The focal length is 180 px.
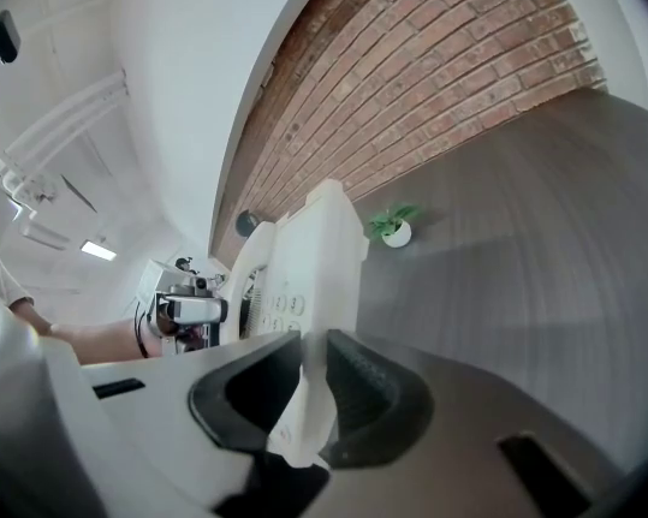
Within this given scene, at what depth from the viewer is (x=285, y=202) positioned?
3.754 feet

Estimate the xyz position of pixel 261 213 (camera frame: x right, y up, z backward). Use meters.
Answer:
(-0.510, 0.372, -1.402)

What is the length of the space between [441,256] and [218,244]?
3407 mm

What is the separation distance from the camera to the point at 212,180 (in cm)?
110.4

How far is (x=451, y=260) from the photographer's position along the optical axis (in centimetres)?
26.3

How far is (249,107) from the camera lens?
0.611m

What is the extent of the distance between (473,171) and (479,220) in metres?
0.183

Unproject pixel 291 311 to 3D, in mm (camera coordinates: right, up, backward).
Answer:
(-24, -40, -134)

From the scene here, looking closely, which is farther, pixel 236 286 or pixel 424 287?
pixel 424 287

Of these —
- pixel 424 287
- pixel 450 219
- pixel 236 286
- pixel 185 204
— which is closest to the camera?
pixel 236 286

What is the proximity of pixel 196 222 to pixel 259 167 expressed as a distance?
1.787 metres

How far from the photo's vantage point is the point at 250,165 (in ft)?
3.301

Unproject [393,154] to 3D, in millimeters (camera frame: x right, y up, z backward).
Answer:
(266, 388, -599)

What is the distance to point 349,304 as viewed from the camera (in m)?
0.134

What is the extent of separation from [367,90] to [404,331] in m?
0.693

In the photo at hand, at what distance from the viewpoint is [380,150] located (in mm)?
612

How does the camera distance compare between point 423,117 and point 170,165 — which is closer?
point 423,117

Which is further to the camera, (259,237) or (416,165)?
(416,165)

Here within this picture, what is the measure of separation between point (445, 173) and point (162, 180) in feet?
9.038

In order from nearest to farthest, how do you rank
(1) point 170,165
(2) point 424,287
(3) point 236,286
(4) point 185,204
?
(3) point 236,286, (2) point 424,287, (1) point 170,165, (4) point 185,204

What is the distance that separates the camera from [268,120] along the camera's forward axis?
2.301ft

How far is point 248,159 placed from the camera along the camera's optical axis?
3.193 feet

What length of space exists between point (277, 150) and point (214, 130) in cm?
35.3
